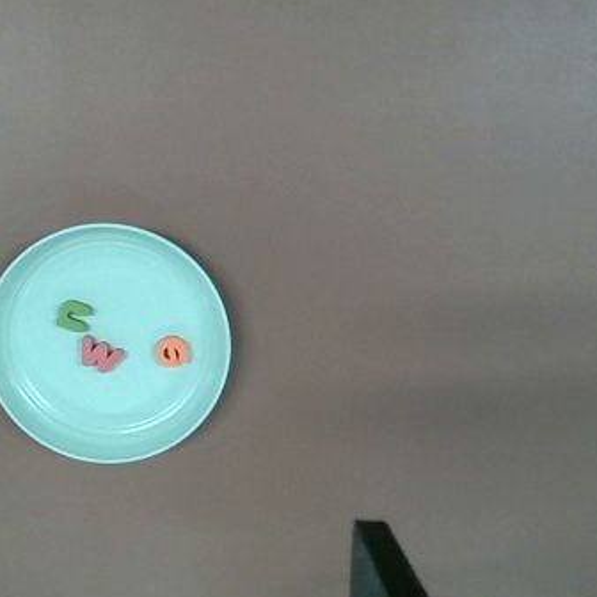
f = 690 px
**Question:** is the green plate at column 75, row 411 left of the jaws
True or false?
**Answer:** True.

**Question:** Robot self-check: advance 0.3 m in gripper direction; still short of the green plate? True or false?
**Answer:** True.

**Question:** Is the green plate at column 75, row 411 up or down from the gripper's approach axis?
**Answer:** Down.

